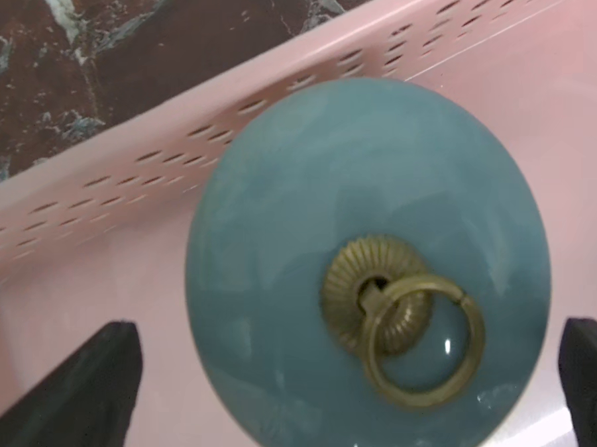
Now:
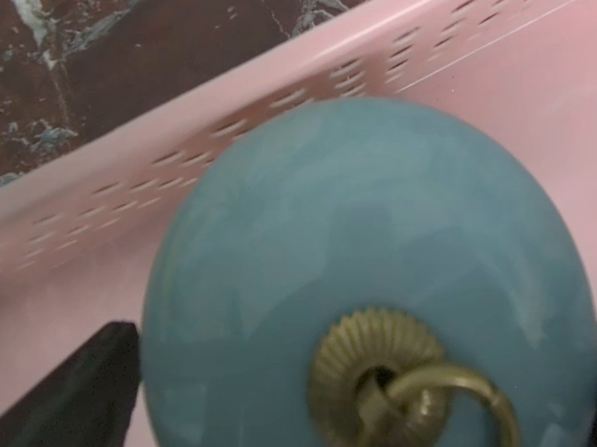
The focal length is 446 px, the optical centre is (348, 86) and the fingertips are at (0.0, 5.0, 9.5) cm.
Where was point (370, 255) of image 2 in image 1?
[370, 198]
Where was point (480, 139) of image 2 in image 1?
[460, 111]
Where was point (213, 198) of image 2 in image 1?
[235, 170]
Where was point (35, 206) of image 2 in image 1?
[84, 170]
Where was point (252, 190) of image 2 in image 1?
[268, 161]
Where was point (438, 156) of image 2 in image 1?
[425, 123]
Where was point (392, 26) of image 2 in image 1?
[388, 22]
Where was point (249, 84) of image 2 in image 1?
[266, 70]
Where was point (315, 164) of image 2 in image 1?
[325, 129]
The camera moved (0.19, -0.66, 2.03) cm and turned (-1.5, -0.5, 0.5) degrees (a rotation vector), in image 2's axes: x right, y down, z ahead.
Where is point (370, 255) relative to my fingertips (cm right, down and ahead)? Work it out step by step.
In image 1: (370, 198)
Lens distortion: small
Corrected for the turn = (370, 198) rotated by (1.5, 0.5, -0.5) degrees = (375, 186)
Shift in y = 186 − 255 = -69 px
Pixels from centre = 186 − 86 = 100 px
Depth = (focal length × move down − pixels from centre × move ahead) / shift = (446 × (-0.66) − 100 × 2.03) / (-69) = (-294.36 − 203) / (-69) = -497.36 / (-69) = 7.2 cm
Right of the camera = (x − centre x) × depth / focal length = (370 − 348) × 7.2 / 446 = 0.4 cm
Down from the camera = (y − centre y) × depth / focal length = (255 − 86) × 7.2 / 446 = 2.7 cm
From the fingertips = (right, down, depth) − fingertips = (0.4, 2.7, 7.2) − (0.0, 5.0, 9.5) = (0.4, -2.3, -2.3) cm
Between the fingers? no
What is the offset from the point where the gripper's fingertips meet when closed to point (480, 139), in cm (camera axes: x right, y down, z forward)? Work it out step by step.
In image 1: (460, 111)
Lens distortion: small
Corrected for the turn = (460, 111) rotated by (1.5, 0.5, -0.5) degrees = (464, 98)
Shift in y = 98 − 139 = -41 px
Pixels from centre = 98 − 86 = 12 px
Depth = (focal length × move down − pixels from centre × move ahead) / shift = (446 × (-0.66) − 12 × 2.03) / (-41) = (-294.36 − 24.36) / (-41) = -318.72 / (-41) = 7.8 cm
Right of the camera = (x − centre x) × depth / focal length = (480 − 348) × 7.8 / 446 = 2.3 cm
Down from the camera = (y − centre y) × depth / focal length = (139 − 86) × 7.8 / 446 = 0.9 cm
From the fingertips = (right, down, depth) − fingertips = (2.3, 0.9, 7.8) − (0.0, 5.0, 9.5) = (2.3, -4.1, -1.7) cm
Between the fingers? no
